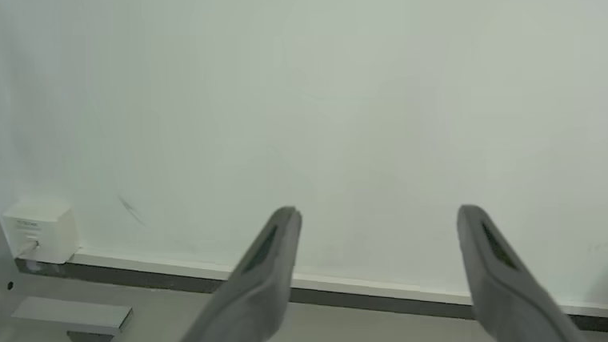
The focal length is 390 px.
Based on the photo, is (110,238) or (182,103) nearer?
(182,103)

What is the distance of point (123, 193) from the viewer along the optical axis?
2.320ft

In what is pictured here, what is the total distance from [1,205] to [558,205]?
95.4 centimetres

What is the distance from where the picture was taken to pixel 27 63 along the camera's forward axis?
2.070ft

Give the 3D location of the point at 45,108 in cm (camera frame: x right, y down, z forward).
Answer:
(-39.0, -9.5, 65.8)

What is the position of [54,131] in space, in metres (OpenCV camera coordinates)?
(-0.386, -0.061, 0.674)

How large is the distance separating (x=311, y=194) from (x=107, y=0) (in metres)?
0.39

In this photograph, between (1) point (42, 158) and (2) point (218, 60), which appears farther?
(1) point (42, 158)

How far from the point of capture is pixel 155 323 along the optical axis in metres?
0.72

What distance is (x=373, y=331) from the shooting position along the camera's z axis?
70.6cm

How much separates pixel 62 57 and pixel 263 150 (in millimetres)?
311

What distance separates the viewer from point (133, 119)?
64.5 cm

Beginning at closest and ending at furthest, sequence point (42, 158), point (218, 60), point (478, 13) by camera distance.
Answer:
point (478, 13)
point (218, 60)
point (42, 158)

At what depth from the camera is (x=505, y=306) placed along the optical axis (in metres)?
0.07

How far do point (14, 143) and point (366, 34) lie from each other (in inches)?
23.21

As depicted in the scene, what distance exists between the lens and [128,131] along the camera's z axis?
65.6 cm

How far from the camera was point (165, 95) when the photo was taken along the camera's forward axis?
0.62 meters

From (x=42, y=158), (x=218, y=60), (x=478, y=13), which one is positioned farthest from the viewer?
(x=42, y=158)

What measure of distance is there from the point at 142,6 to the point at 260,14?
0.526 ft

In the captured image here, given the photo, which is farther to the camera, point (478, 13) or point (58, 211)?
point (58, 211)

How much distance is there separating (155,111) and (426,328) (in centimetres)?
60.8

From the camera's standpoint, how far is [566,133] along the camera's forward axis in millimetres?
545

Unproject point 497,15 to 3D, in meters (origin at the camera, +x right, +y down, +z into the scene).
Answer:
(0.260, -0.211, 0.495)
